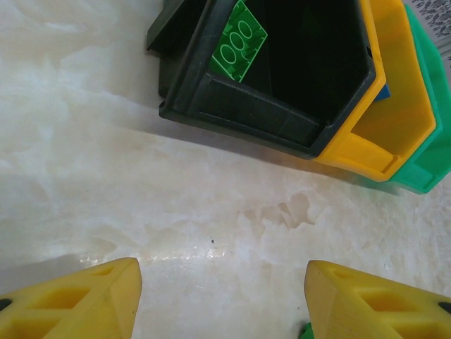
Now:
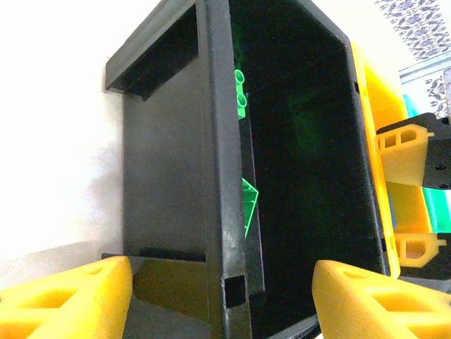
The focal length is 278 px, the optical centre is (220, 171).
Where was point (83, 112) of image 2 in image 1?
out of view
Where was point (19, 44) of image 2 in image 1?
out of view
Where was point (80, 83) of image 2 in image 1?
out of view
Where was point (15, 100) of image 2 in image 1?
out of view
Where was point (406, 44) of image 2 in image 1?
[425, 17]
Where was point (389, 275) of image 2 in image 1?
[378, 77]
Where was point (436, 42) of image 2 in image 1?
out of view
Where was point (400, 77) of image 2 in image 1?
hidden
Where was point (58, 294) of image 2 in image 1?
on the gripper
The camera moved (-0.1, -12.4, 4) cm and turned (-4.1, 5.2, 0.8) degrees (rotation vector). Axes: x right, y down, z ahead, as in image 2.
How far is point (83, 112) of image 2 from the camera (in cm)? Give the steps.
Match in image 1: out of view, so can't triangulate
Depth by eye ≈ 12.7 cm
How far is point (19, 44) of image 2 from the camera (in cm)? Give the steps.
Match in image 1: out of view, so can't triangulate
Depth by eye ≈ 11.4 cm
